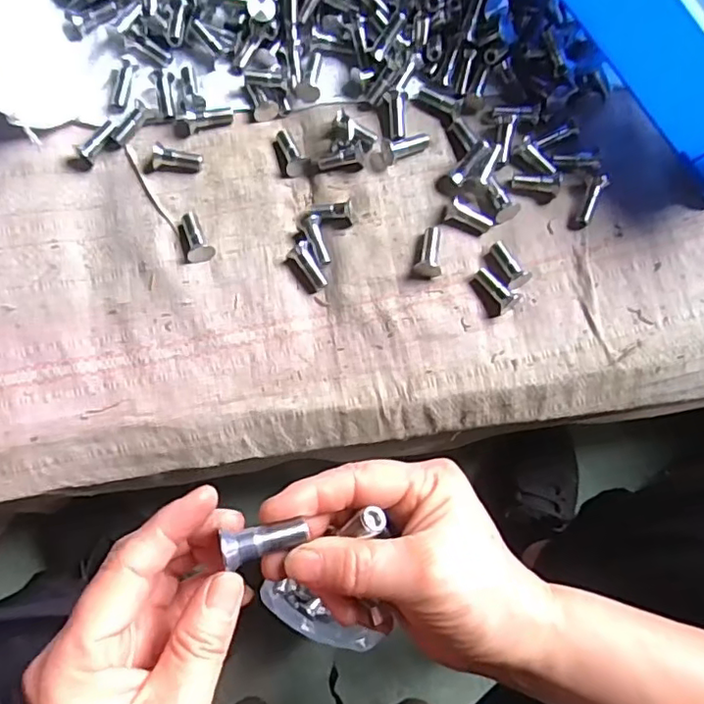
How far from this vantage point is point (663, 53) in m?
0.42

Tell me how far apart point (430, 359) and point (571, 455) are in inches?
13.75

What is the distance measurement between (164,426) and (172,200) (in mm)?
168

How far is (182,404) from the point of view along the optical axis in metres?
0.40

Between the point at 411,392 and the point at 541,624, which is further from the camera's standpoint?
the point at 411,392

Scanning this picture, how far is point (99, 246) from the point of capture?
43.7 cm

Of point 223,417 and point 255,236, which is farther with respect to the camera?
point 255,236

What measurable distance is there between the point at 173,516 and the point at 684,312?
38.4cm

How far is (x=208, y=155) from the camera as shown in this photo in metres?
0.45

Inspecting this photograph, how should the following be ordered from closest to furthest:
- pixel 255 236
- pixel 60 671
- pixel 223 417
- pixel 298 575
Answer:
pixel 60 671 < pixel 298 575 < pixel 223 417 < pixel 255 236

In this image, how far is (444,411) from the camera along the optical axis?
42.1 centimetres

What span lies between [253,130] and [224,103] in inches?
1.21

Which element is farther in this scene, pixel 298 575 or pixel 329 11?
pixel 329 11

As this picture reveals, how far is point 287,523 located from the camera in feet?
0.77

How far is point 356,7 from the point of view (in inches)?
18.07

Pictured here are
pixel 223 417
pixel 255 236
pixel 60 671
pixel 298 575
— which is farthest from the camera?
pixel 255 236

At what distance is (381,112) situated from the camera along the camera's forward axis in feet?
1.50

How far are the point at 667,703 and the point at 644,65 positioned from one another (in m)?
0.42

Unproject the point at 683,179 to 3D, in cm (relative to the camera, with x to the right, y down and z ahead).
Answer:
(25.3, -13.1, 45.0)

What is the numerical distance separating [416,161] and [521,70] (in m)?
0.11

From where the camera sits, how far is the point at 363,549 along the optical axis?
0.23m

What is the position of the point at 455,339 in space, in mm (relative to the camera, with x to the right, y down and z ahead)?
(74, -9, 419)

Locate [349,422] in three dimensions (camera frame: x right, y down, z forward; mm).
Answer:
(-2, 49, 416)
